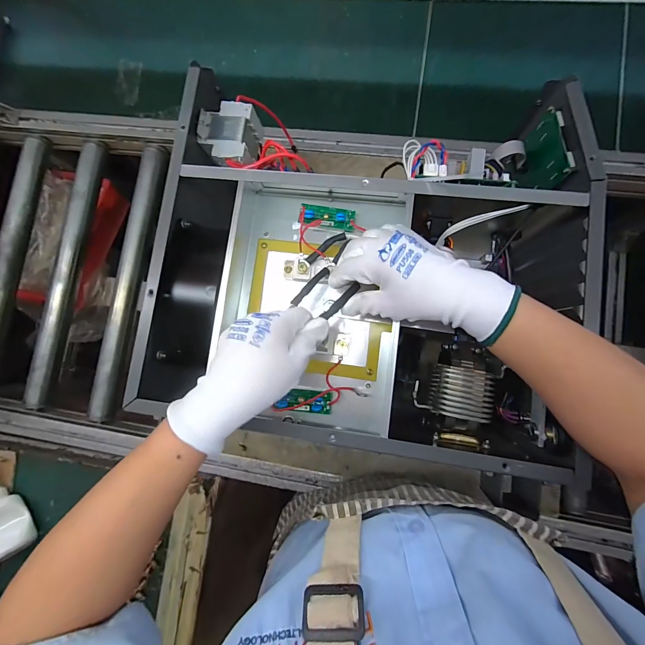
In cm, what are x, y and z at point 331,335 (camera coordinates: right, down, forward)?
(1.2, 1.4, 37.2)

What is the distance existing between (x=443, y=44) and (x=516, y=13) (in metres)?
0.154

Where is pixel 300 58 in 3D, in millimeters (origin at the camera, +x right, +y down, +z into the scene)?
(-46, -565, 655)

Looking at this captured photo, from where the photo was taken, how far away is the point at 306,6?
2.261 ft

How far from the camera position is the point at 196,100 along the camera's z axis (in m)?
0.388

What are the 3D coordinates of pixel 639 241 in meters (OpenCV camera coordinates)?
(0.765, -0.198, 0.731)

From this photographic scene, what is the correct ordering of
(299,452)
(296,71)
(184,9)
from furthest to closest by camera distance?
1. (184,9)
2. (296,71)
3. (299,452)

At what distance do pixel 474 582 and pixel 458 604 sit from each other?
1.8cm

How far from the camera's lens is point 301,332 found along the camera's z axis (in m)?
0.292

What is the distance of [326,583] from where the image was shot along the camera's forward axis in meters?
0.216

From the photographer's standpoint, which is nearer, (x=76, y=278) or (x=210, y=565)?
(x=210, y=565)

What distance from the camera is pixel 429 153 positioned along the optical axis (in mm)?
354

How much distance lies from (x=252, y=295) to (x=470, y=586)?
336 millimetres

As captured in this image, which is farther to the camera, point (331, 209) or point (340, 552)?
point (331, 209)

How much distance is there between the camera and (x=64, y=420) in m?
0.709

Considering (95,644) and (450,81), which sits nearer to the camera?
(95,644)

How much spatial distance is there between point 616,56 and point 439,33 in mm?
334

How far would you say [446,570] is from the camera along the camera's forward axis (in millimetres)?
228

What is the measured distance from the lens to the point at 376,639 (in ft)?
0.652

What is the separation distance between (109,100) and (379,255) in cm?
81.1

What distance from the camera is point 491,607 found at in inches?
7.58

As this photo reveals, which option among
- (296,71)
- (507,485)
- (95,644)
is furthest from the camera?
(296,71)

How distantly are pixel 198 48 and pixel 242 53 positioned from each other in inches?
4.17
